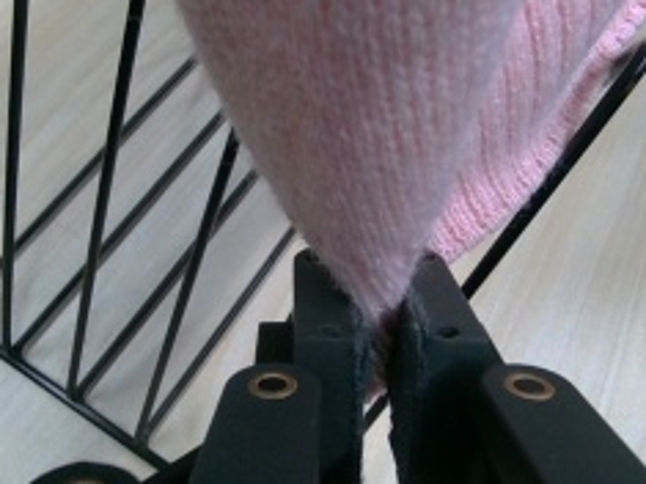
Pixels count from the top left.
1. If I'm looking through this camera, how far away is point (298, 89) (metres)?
0.072 m
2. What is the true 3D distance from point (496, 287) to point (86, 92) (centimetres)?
22.2 cm
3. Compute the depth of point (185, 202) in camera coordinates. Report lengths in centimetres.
27.9 cm
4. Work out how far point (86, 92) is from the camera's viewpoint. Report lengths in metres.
0.296 m
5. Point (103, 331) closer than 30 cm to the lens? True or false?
True
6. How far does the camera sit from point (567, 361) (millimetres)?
271 mm
